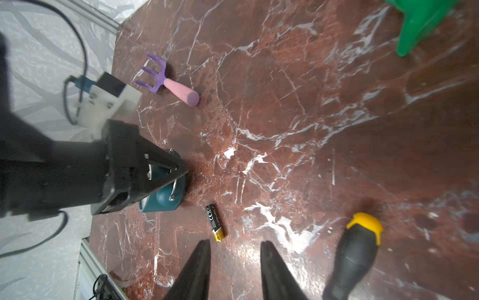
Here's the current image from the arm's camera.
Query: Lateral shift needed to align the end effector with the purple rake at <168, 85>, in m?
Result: Left 0.132 m
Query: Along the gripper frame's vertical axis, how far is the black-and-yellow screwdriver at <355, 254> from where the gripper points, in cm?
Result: Down 4.7 cm
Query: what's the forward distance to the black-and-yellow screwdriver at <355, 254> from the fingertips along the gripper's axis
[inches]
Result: About 1.1 in
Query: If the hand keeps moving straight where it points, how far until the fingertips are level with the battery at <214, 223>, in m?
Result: About 0.113 m
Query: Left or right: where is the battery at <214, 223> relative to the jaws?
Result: Left
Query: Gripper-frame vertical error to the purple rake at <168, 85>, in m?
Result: Up 0.046 m
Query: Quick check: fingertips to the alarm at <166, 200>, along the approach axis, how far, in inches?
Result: About 5.5 in
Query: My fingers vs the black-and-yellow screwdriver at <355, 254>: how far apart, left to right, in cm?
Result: Right 10.1 cm
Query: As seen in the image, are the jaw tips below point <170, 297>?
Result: No
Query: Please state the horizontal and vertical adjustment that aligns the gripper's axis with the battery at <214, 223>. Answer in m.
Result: Left 0.029 m, down 0.109 m
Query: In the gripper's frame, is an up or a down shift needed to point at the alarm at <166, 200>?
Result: Down
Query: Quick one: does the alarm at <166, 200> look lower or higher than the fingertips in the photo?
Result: Higher
